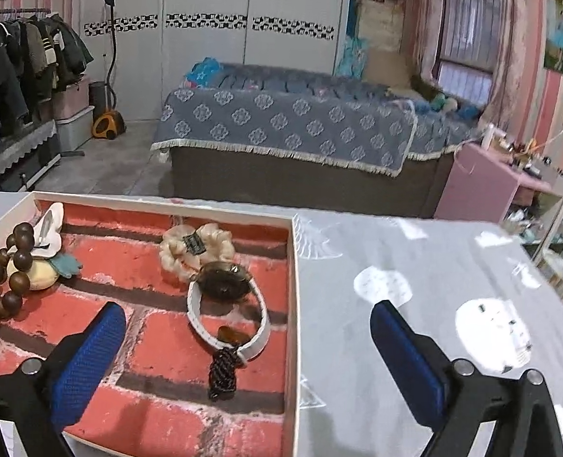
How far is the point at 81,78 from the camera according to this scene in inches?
77.37

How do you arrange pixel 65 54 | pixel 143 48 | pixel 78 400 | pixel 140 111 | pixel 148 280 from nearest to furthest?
pixel 78 400 → pixel 148 280 → pixel 65 54 → pixel 143 48 → pixel 140 111

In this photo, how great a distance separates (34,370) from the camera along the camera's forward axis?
0.169ft

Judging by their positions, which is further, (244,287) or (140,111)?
(140,111)

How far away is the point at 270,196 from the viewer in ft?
5.222

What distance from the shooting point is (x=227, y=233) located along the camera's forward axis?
27.0 centimetres

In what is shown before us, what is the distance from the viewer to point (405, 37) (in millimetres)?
2870

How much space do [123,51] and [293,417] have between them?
358.7 cm

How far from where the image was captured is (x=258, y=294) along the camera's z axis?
0.689 feet

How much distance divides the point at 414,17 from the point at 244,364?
12.764 ft

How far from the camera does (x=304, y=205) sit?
65.02 inches

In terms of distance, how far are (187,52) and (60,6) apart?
5.265ft

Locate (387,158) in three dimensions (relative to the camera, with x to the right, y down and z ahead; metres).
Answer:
(0.579, -0.373, 1.519)

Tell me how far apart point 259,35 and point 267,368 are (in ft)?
10.944

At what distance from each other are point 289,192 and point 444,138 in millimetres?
982

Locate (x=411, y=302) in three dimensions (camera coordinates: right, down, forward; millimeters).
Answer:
(125, 70, 260)

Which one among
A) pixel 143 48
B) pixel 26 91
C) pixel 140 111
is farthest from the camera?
pixel 140 111

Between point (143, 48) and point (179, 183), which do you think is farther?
point (143, 48)

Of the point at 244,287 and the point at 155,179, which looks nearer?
the point at 244,287

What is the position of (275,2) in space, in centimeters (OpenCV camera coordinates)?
(2.2, -239.8, 252.2)

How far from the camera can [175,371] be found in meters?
0.182

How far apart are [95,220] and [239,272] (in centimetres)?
20.5

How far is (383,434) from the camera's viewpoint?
0.157 metres
